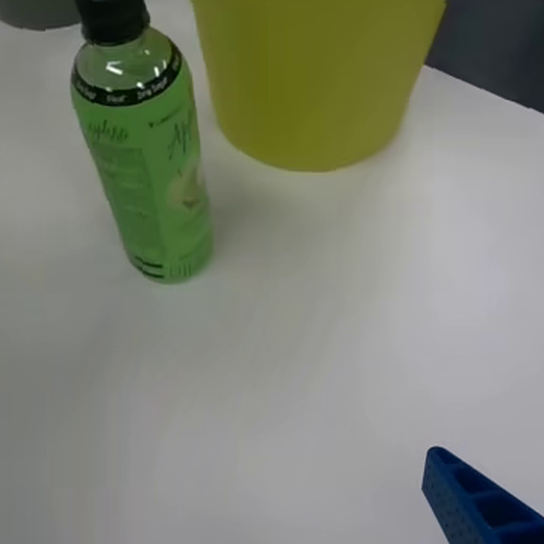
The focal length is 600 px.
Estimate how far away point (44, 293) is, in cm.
42.5
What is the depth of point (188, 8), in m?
0.581
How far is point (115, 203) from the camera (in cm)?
35.5
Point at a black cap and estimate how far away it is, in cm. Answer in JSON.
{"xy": [109, 2], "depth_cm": 25.3}
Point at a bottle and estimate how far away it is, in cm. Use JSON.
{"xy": [132, 100], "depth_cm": 28.3}
